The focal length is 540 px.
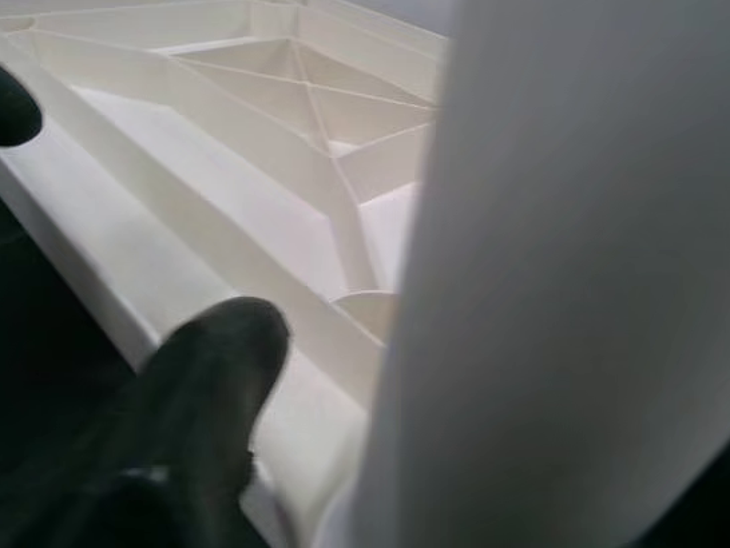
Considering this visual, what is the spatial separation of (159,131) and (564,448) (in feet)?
0.93

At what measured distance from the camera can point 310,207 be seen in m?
0.25

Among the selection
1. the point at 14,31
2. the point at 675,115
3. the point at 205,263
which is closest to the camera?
the point at 675,115

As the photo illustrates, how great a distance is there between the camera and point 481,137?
66 millimetres

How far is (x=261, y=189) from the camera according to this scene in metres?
0.26

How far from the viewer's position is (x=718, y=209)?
0.05 meters

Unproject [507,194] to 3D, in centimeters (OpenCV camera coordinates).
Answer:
(1.7, -1.0, 6.4)

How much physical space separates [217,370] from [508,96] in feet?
0.17

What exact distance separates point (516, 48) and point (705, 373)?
0.04 m

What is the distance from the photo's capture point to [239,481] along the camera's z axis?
0.07 metres

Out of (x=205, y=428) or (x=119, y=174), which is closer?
(x=205, y=428)

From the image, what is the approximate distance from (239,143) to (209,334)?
22.0 cm

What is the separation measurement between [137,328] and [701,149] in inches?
5.57

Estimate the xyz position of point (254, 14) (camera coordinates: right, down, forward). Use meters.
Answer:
(-0.101, -0.238, 0.486)

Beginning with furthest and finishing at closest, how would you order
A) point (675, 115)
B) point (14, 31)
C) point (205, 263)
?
1. point (14, 31)
2. point (205, 263)
3. point (675, 115)

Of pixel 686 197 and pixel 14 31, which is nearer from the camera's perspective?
pixel 686 197

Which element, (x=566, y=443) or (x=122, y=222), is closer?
(x=566, y=443)

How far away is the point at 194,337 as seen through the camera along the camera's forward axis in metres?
0.08

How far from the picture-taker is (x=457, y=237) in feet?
0.23

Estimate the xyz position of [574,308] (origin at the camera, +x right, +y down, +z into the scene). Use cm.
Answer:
(2.4, 0.4, 6.1)

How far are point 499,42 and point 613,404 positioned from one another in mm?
44

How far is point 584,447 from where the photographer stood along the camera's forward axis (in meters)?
0.07

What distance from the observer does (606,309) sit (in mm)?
60
